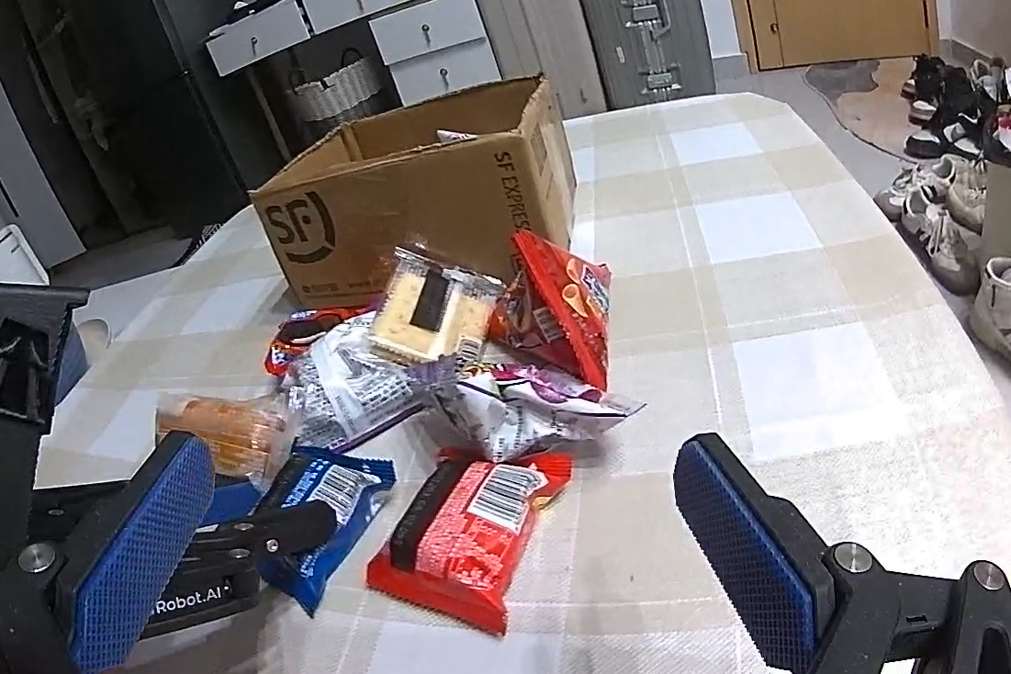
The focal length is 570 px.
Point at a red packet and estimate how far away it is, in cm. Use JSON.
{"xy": [451, 555], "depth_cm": 19.6}
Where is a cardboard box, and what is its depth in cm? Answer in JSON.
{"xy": [379, 186], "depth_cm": 33.7}
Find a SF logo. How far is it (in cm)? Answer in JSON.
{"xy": [303, 223], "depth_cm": 37.3}
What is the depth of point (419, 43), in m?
1.776
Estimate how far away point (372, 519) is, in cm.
24.8
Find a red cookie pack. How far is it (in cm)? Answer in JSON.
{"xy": [553, 310], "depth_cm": 26.4}
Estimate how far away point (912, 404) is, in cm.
18.5
